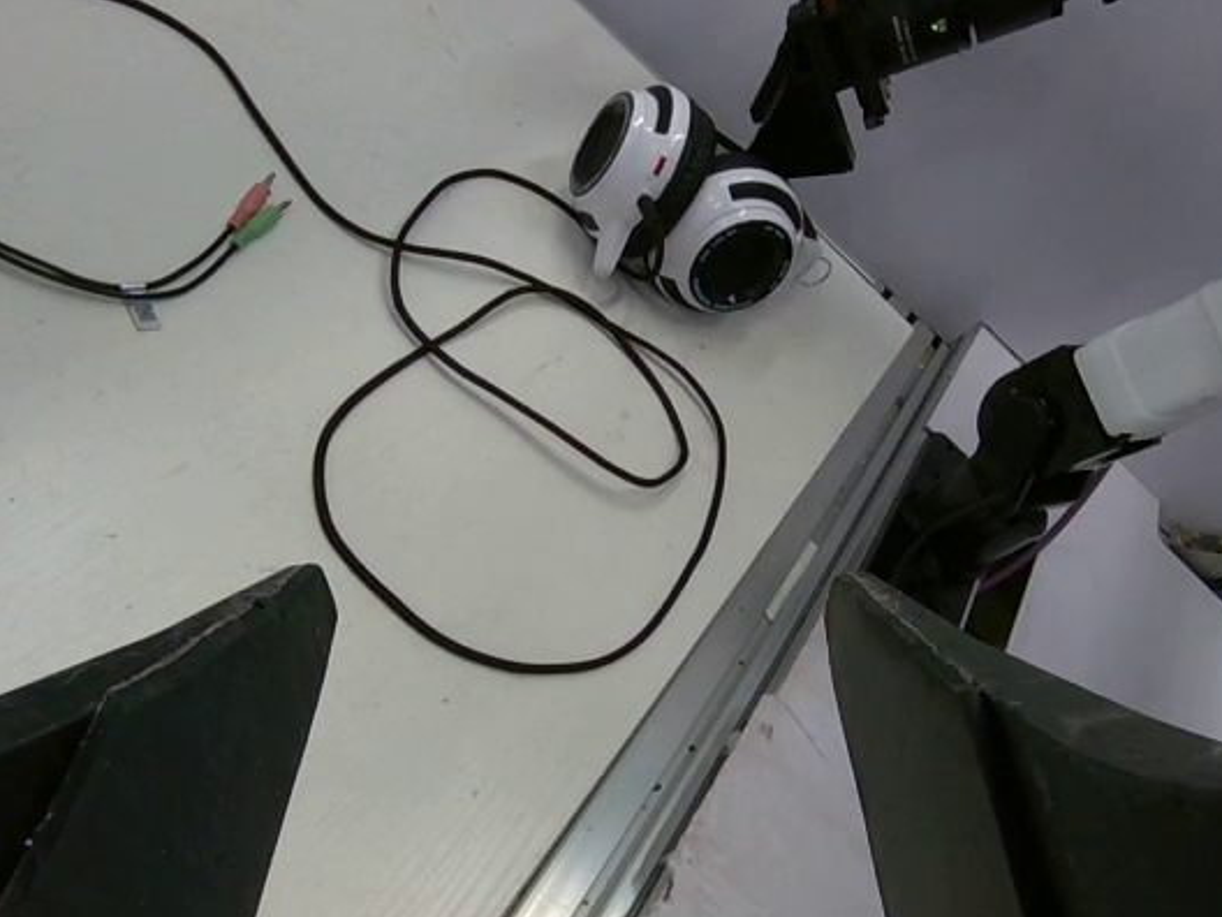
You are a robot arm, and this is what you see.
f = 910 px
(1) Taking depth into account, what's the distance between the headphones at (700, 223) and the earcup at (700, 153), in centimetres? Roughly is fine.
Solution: 4 centimetres
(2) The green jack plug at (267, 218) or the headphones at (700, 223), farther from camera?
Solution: the headphones
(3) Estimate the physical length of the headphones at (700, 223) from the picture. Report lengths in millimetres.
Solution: 145 millimetres
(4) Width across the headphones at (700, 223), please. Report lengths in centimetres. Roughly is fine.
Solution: 9 centimetres
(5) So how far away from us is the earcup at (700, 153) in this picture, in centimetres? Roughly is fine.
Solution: 51 centimetres
